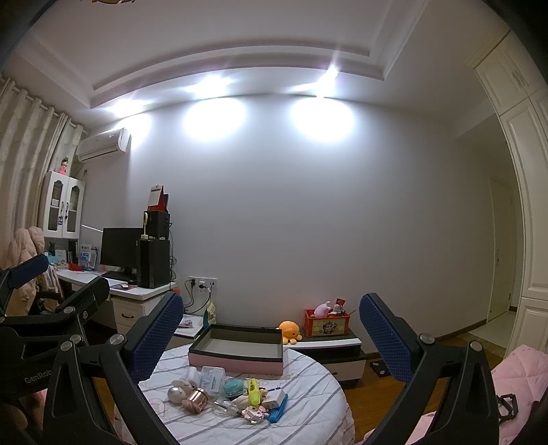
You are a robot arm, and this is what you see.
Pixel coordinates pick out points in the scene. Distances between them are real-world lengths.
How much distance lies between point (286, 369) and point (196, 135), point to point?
1.966m.
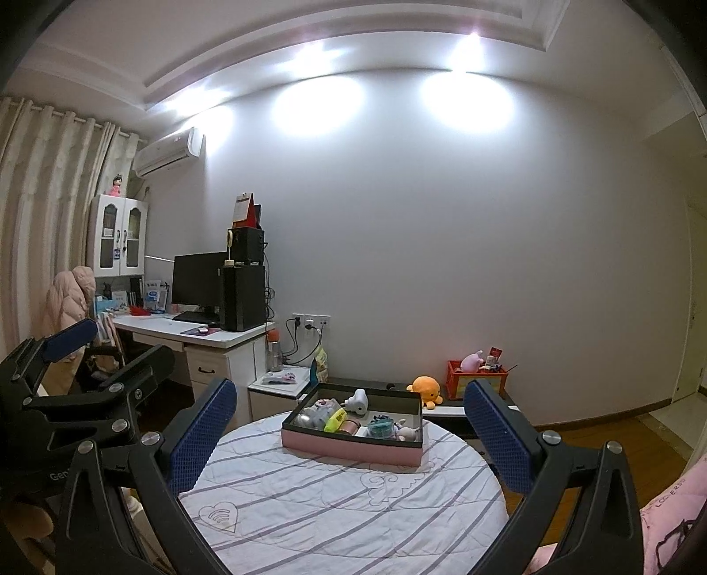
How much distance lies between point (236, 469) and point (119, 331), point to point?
1.807m.
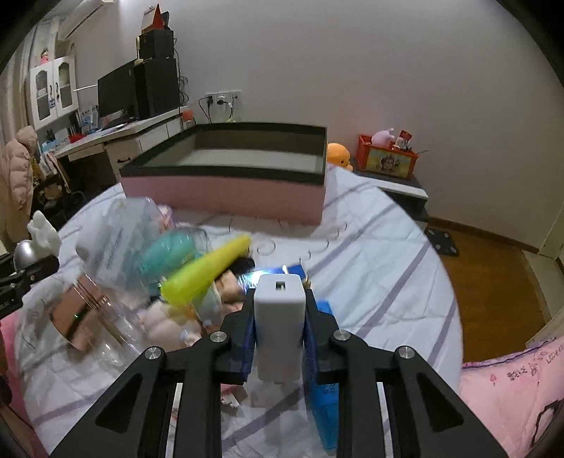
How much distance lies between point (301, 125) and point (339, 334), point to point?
0.384m.
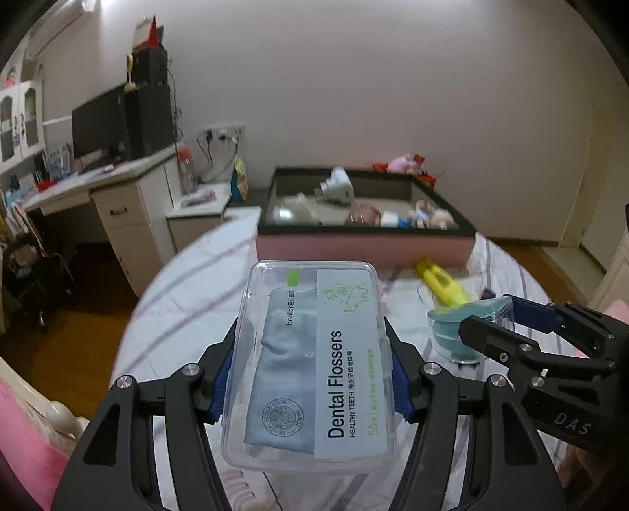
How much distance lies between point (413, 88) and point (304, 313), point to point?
1.501m.
